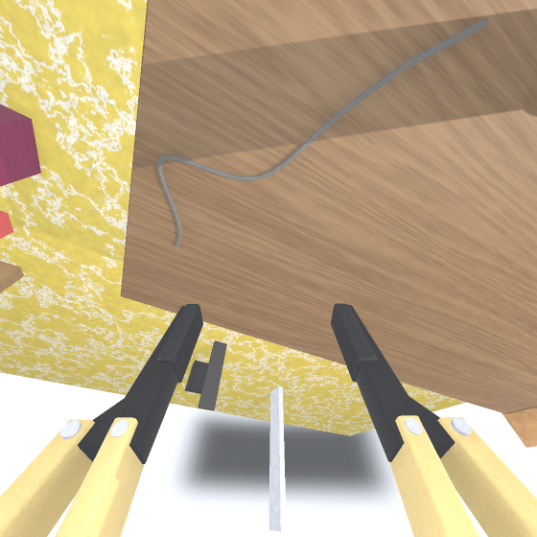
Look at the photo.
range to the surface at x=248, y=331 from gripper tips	16in
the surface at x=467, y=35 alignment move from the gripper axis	right by 7in and up by 7in
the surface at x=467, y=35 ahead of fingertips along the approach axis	7in
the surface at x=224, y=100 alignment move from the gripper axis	left by 2in and up by 5in
